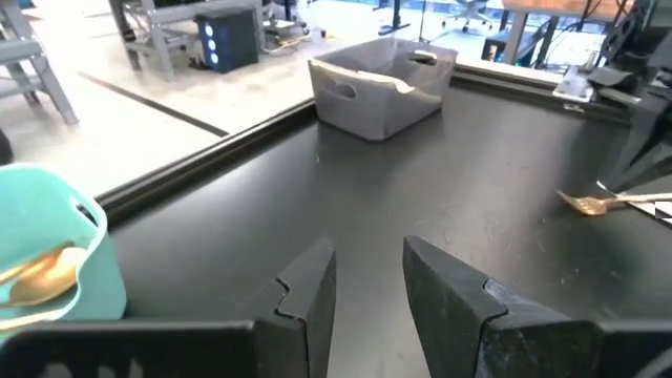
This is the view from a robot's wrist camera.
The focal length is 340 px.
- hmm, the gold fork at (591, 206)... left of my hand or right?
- Right
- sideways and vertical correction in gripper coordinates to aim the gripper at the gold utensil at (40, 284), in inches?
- Left by 9.2 in, then down by 3.7 in
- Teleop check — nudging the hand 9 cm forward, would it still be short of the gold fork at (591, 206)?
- Yes
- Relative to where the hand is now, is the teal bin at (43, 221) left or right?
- Left
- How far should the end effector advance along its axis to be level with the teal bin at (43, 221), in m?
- 0.155 m
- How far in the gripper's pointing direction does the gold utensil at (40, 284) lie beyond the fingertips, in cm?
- 11.4 cm
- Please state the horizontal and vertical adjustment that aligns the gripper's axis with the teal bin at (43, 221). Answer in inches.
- Left by 10.0 in, then down by 2.4 in
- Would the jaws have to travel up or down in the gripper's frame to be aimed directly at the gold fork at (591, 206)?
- Down
